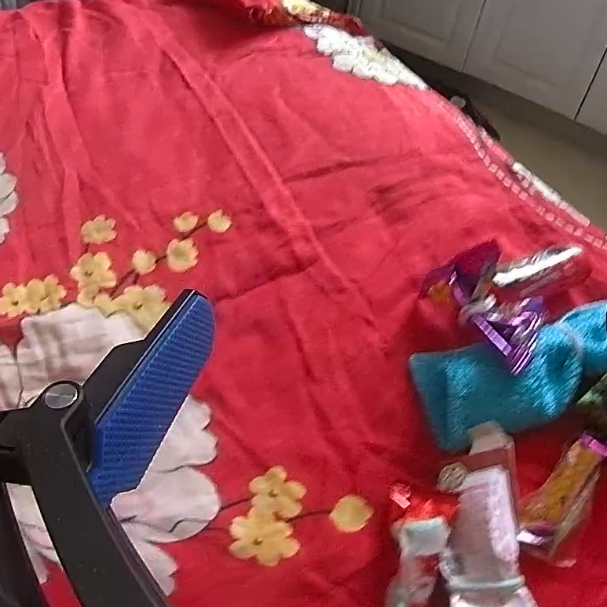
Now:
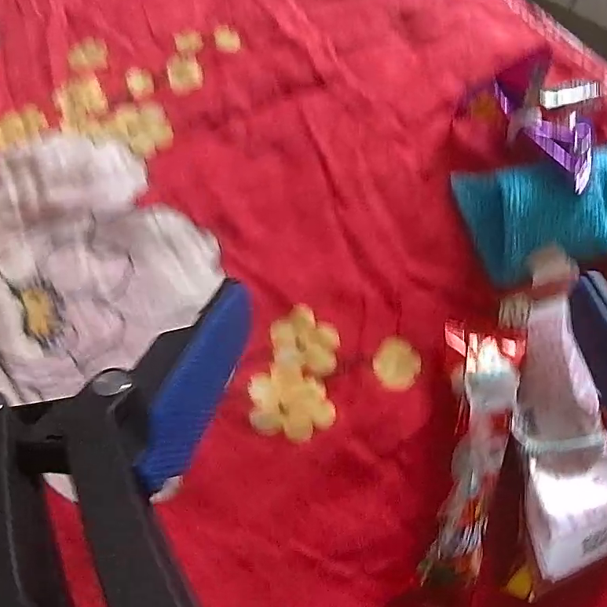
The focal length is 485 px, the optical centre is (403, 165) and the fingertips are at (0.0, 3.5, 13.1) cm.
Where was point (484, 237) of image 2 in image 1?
[433, 411]
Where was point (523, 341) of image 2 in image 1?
[455, 502]
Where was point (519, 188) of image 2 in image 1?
[462, 372]
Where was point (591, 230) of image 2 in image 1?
[530, 402]
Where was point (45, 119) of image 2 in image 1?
[64, 289]
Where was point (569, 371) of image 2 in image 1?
[490, 529]
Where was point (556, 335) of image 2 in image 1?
[483, 499]
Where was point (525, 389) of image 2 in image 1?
[455, 538]
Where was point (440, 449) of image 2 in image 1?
[379, 582]
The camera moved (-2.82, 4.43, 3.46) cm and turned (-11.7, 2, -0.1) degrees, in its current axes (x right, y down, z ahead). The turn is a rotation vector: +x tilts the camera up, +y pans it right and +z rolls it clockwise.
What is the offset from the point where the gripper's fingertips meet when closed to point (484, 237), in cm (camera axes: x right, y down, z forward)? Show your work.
Same point in image 1: (433, 411)
Lens distortion: significant, but it mostly cancels in the depth
With the camera's turn undone = (433, 411) rotated by (11.7, -2, 0.1) degrees = (414, 296)
Parallax in x = 414 - 484 = -70 px
Pixels from centre = 414 - 403 = 11 px
Depth = (focal length * move right - pixels from centre * move ahead) / parallax = (485 * (-2.82) - 11 * 3.46) / (-70) = (-1367.7 - 38.06) / (-70) = -1405.76 / (-70) = 20.1 cm
Right of the camera = (x - centre x) * depth / focal length = (484 - 403) * 20.1 / 485 = 3.4 cm
Down from the camera = (y - centre y) * depth / focal length = (237 - 165) * 20.1 / 485 = 3.0 cm
From the fingertips = (right, down, depth) - fingertips = (3.4, 3.0, 20.1) - (0.0, 3.5, 13.1) = (3.4, -0.5, 7.0) cm
Between the fingers? no
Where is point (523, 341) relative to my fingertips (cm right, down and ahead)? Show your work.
Same point in image 1: (455, 502)
Lens distortion: significant, but it mostly cancels in the depth
With the camera's turn undone = (455, 502) rotated by (11.7, -2, 0.1) degrees = (433, 371)
Parallax in x = 433 - 523 = -90 px
Pixels from centre = 433 - 403 = 30 px
Depth = (focal length * move right - pixels from centre * move ahead) / parallax = (485 * (-2.82) - 30 * 3.46) / (-90) = (-1367.7 - 103.8) / (-90) = -1471.5 / (-90) = 16.4 cm
Right of the camera ~ 4.3 cm
Down from the camera ~ 6.4 cm
From the fingertips = (right, down, depth) - fingertips = (4.3, 6.4, 16.4) - (0.0, 3.5, 13.1) = (4.3, 2.9, 3.3) cm
Between the fingers? no
